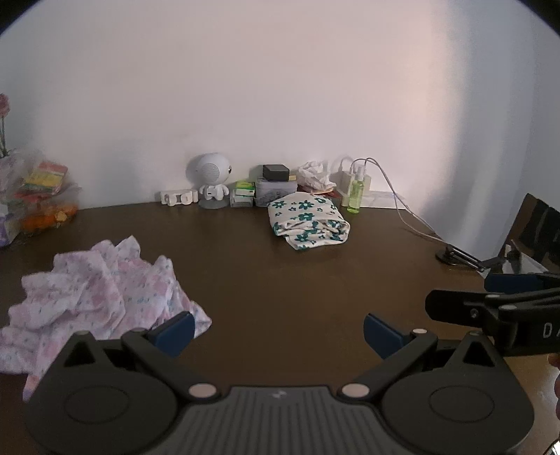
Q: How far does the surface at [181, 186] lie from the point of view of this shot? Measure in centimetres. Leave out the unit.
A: 65.8
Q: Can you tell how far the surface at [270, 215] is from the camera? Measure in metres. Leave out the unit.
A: 0.498
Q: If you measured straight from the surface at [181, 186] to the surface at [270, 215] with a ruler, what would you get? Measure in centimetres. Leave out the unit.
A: 31.4
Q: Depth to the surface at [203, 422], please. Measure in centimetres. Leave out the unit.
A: 4.5
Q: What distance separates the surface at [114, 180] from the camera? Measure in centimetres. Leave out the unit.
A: 61.2
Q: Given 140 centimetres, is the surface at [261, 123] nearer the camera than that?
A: yes
